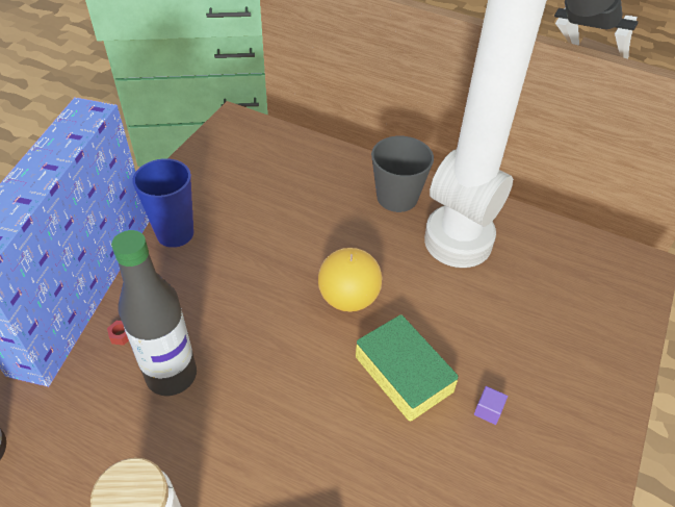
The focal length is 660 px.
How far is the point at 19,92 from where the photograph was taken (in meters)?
2.29

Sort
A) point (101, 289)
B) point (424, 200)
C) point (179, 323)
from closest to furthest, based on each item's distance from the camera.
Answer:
1. point (179, 323)
2. point (101, 289)
3. point (424, 200)

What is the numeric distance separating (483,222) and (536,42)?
0.32 metres

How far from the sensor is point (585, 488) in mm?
698

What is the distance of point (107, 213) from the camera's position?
81.8cm

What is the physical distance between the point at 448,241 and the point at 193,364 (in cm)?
36.7

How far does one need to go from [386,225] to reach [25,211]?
18.64 inches

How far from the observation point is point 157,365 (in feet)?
2.33

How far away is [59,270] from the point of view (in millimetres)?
738

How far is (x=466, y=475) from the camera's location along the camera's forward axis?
0.70m

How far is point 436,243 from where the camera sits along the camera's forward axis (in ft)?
2.90

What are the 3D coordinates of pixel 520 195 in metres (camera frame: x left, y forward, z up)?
(-0.325, 1.158, 0.103)

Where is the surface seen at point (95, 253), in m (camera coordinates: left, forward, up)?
(0.295, 0.808, 0.000)

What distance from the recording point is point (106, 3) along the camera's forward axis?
156.3 centimetres

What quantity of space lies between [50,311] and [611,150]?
82.7 cm

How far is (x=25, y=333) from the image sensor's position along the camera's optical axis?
27.50 inches

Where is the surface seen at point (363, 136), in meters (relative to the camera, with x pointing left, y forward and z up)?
(-0.049, 1.236, 0.219)

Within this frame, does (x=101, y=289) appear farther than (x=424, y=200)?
No

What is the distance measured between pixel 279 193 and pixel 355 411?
1.222 ft

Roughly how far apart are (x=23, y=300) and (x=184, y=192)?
0.783 feet

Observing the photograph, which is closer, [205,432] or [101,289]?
[205,432]

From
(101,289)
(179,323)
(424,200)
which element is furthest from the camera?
(424,200)
